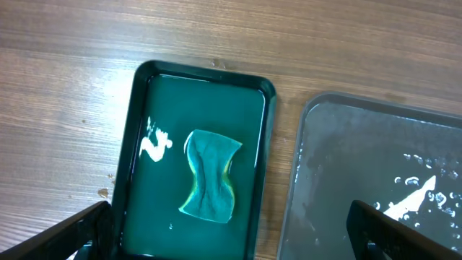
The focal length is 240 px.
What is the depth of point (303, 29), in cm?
35.9
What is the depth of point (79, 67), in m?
0.340
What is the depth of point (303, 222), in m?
0.336
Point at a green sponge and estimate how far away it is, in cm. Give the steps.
Pixel: (211, 148)
Edges: (204, 218), (214, 134)
Span in pixels = √((214 − 204)² + (218 − 134)²) = 85 px
Actual span ≈ 11.0 cm
Depth = focal length × actual span ÷ span in pixels = 240 × 11.0 ÷ 85 = 31.1 cm
